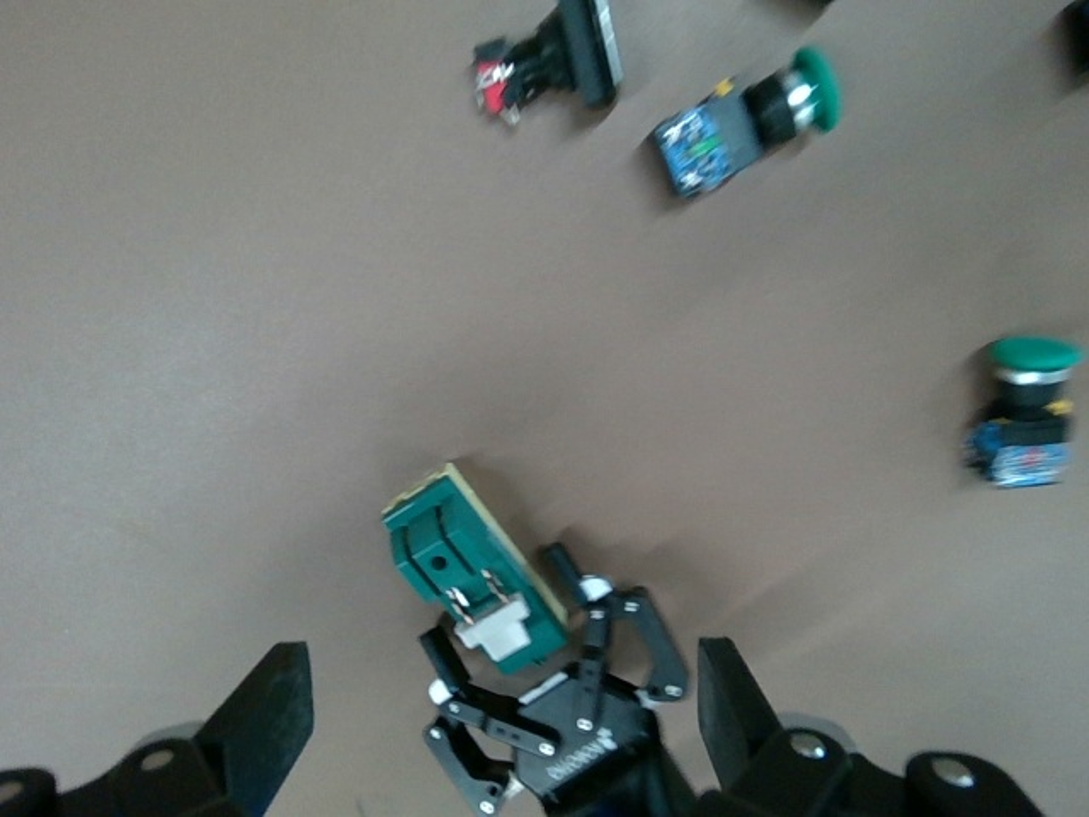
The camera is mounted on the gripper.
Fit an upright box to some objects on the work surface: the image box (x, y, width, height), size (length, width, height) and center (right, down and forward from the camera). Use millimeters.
- green push button switch: [990, 335, 92, 38]; [35, 13, 32]; [249, -29, 336] mm

